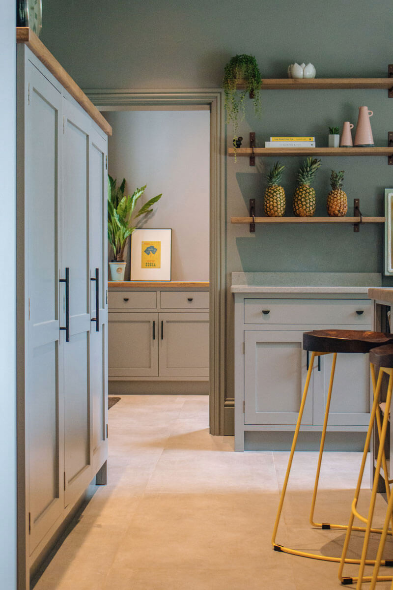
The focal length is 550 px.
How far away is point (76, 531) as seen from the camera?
222 centimetres

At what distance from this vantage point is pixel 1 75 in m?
1.47

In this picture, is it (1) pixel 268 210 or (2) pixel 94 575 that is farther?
(1) pixel 268 210

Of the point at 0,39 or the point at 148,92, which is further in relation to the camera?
the point at 148,92

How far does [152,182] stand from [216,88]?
6.94 ft

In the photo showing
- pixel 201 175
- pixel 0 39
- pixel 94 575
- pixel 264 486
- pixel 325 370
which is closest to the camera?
pixel 0 39

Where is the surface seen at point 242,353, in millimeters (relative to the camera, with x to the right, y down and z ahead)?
(277, 354, 3336)

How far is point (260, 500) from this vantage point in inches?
101

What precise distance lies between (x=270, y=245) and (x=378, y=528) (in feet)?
6.61

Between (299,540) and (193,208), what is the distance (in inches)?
160

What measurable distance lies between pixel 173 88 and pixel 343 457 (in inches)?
103

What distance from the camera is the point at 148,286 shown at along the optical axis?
5.09m

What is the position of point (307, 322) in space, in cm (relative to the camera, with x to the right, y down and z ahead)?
(67, 16, 333)

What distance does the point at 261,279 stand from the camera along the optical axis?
374 centimetres

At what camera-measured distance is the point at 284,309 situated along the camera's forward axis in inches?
132

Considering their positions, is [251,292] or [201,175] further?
[201,175]

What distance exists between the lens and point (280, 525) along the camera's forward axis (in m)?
2.28

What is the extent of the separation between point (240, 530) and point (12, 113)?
1756 mm

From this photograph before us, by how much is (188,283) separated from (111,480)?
251cm

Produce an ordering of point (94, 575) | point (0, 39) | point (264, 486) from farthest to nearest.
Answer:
point (264, 486)
point (94, 575)
point (0, 39)

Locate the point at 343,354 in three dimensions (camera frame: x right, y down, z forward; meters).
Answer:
(0.88, 0.35, 3.31)

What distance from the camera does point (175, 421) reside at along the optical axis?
13.5 ft

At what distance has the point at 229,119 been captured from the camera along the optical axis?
12.2 feet
